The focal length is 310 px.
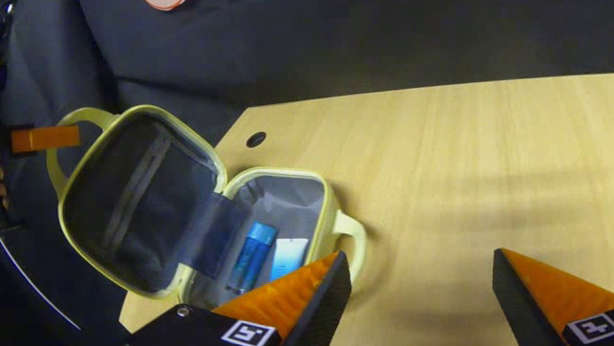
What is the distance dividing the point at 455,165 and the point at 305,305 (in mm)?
363

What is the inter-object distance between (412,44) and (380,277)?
41.6cm

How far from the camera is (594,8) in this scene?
233mm

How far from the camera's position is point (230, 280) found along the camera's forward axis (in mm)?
429

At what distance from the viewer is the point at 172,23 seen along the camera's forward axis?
56.6 centimetres

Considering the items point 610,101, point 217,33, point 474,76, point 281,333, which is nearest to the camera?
point 281,333

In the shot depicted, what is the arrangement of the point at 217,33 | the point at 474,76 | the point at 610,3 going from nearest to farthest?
the point at 610,3
the point at 474,76
the point at 217,33

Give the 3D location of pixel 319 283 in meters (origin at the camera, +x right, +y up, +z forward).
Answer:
(0.002, -0.056, 0.131)

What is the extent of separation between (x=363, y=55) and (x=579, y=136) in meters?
0.404

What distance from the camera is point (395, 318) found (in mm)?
308

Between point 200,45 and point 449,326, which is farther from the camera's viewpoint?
point 200,45

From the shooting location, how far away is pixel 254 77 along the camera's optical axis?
671mm

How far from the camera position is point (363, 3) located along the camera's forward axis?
1.333 ft

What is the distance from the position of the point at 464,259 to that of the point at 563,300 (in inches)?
10.17

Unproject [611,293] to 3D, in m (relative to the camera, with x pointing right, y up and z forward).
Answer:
(0.103, -0.061, 0.064)

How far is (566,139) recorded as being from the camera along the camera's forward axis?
1.038ft

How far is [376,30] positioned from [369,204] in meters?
0.319

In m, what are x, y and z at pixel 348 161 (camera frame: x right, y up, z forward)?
(0.069, 0.023, 0.516)

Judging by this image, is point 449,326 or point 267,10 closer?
point 449,326

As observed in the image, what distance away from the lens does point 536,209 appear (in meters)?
0.292

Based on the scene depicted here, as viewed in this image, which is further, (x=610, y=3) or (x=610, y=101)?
(x=610, y=101)

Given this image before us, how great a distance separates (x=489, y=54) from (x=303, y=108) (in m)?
0.430

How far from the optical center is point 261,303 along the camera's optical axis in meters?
0.115
